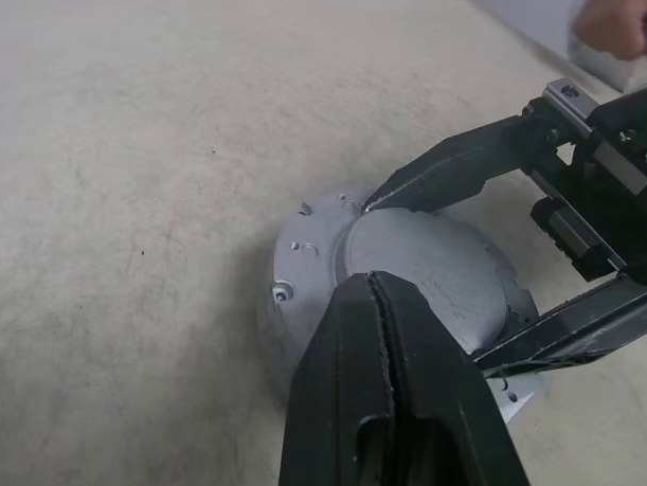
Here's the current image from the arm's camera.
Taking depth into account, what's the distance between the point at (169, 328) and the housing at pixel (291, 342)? 0.034 m.
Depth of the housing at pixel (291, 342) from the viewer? 0.097 m.
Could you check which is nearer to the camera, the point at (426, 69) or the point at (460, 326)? The point at (460, 326).
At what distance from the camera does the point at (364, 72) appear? 0.237 m.
